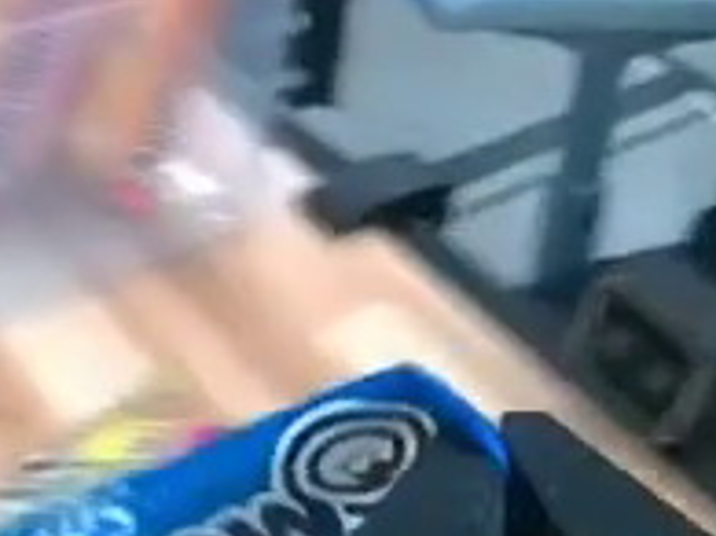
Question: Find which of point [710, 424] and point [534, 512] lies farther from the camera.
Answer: It would be point [710, 424].

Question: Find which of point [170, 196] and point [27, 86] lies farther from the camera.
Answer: I think point [170, 196].

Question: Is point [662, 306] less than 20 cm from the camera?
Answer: nope

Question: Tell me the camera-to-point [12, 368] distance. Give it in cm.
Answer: That's 38.4 cm.

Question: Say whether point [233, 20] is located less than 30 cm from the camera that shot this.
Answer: nope

